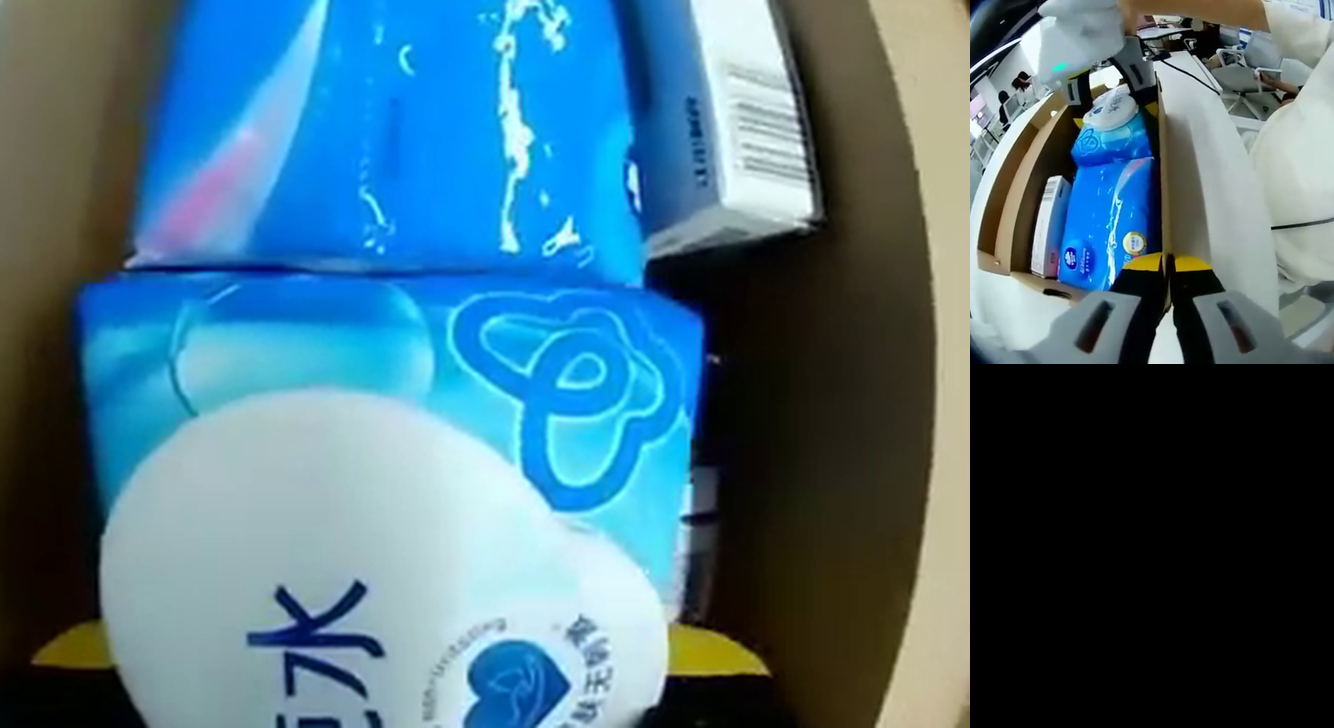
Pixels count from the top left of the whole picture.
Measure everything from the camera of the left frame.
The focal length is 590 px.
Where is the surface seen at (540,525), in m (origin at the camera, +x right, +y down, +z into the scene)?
(0.007, 0.019, 0.069)

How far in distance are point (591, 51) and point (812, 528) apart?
109 millimetres

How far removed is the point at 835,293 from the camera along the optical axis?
108mm

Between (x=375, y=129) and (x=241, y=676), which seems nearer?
(x=241, y=676)

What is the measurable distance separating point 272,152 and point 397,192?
2.3 cm

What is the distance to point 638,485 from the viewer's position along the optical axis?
82 millimetres

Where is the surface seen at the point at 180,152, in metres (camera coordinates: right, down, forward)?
(-0.052, -0.038, 0.089)

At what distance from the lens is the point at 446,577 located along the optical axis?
0.064m

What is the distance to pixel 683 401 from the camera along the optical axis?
87 millimetres

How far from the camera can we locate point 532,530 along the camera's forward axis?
0.224 feet

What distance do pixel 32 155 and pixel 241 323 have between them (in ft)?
0.165

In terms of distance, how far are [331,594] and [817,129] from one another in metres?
0.128

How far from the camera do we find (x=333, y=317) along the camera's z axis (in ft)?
0.253

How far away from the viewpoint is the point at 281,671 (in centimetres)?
5.9

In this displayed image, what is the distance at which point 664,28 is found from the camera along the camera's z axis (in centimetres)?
11.3

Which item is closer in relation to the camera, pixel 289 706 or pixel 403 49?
pixel 289 706
